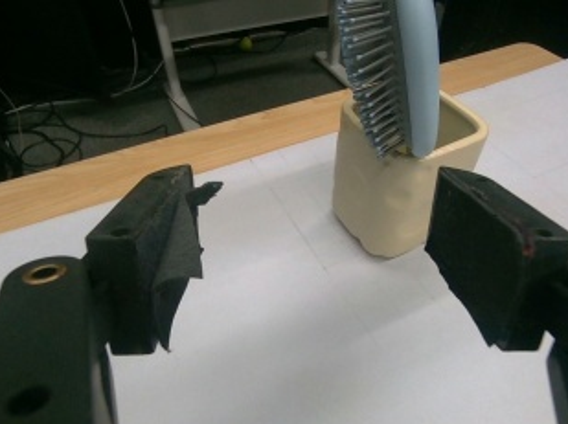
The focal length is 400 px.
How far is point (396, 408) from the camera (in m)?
0.249
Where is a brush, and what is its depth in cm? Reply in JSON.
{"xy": [386, 28], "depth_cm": 17.2}
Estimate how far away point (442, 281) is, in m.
0.312
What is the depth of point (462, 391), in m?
0.256
